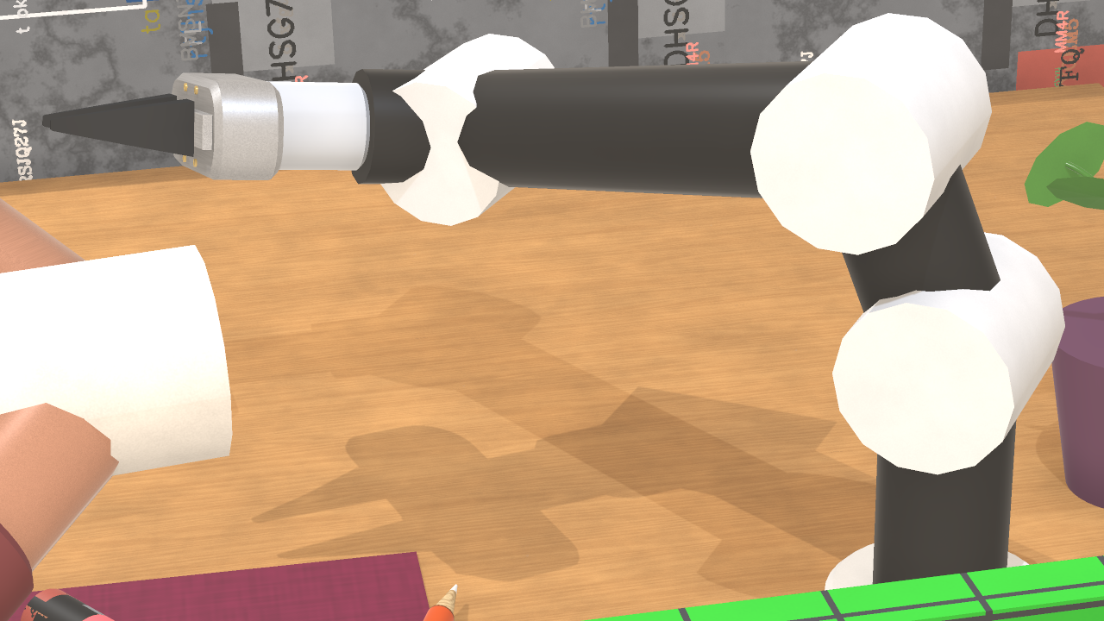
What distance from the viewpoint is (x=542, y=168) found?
1384mm

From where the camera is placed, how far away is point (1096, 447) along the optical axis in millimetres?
1400

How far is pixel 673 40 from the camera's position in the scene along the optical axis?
78.94 inches

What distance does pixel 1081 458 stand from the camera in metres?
1.415

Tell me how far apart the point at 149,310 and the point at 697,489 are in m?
0.699

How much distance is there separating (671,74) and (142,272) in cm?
53.8

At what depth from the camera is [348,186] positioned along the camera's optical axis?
75.45 inches

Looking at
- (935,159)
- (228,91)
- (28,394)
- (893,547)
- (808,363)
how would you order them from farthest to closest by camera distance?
(808,363)
(228,91)
(893,547)
(935,159)
(28,394)

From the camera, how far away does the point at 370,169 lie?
145.3 cm

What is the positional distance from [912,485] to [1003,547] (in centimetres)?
6.6

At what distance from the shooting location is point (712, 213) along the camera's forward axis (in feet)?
6.063

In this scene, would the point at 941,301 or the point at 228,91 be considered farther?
the point at 228,91

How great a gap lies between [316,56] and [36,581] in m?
0.688

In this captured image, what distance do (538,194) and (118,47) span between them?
1.159 ft

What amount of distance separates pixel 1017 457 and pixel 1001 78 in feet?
2.204

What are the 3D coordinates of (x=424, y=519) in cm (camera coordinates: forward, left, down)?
(142.7, 7.5, 12.3)

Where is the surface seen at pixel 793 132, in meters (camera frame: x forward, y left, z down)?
(1.154, -0.115, -0.085)

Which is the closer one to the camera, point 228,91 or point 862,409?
point 862,409

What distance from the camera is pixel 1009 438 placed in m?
1.218

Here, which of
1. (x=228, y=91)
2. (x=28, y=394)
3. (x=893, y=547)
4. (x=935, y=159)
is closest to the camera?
(x=28, y=394)

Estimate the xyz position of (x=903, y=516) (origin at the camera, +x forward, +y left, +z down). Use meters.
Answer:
(1.231, -0.178, 0.104)

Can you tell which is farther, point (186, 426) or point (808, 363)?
point (808, 363)

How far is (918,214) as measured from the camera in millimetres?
1143
